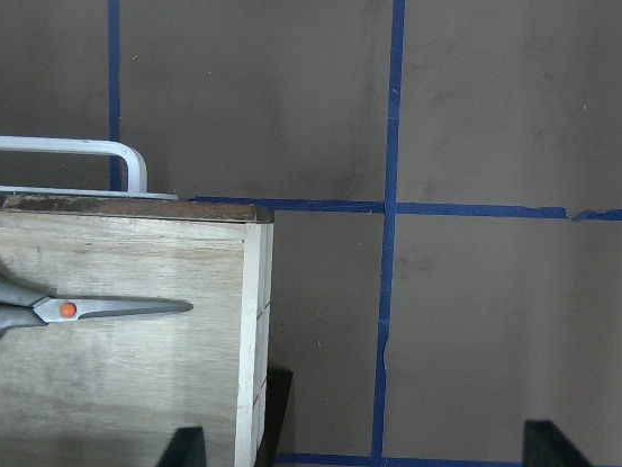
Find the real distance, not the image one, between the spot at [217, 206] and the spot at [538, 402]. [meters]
About 0.363m.
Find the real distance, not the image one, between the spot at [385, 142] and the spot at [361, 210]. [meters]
About 0.063m.
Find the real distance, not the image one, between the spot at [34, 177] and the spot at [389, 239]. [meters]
About 0.325m.
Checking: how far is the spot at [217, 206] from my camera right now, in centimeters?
Estimated at 28.7cm.
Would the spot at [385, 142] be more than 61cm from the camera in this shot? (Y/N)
N.
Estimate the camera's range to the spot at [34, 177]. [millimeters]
Maybe 478mm.
